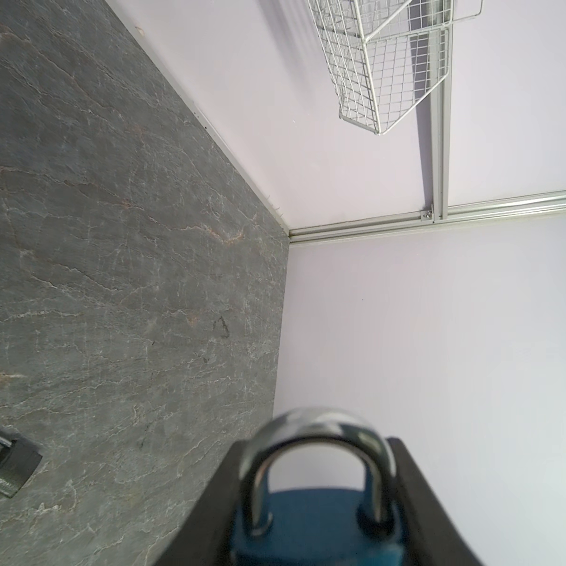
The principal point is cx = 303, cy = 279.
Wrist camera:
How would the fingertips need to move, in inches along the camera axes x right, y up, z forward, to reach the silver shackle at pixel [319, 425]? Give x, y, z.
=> (0.1, 0.8, -0.9)
